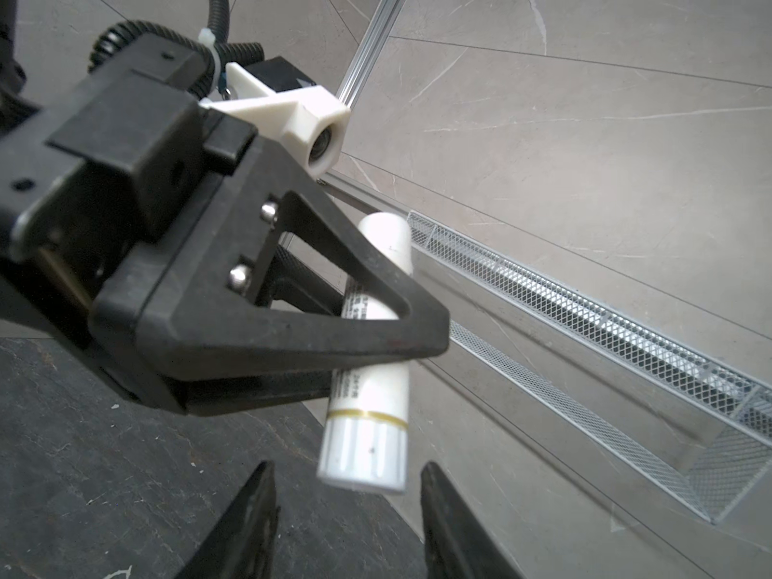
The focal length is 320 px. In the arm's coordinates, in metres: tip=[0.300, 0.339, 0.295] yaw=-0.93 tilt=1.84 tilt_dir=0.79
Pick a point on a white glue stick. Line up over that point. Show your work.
White glue stick: pixel (365, 439)
Spot straight below the gripper: (346, 475)
Error right in the picture ≈ -0.002 m
Error up in the picture ≈ -0.005 m (measured parallel to the ground, though from here the point appears above the landing spot)
Picture right, in the arm's axes = (cos(yaw), sin(yaw)) = (cos(-0.93), sin(-0.93)) = (0.598, -0.802)
Picture up, in the arm's axes = (-sin(yaw), cos(yaw)) = (0.802, 0.598)
Move = error right × picture right + error up × picture up = -0.002 × (0.598, -0.802) + (-0.005) × (0.802, 0.598) = (-0.005, -0.001) m
Target = tip + move = (0.300, 0.339) + (-0.005, -0.001) = (0.295, 0.338) m
Length of the move = √((-0.005)² + (-0.001)²) = 0.005 m
Lined up to begin with (within 0.02 m)? 0.005 < 0.02, so yes
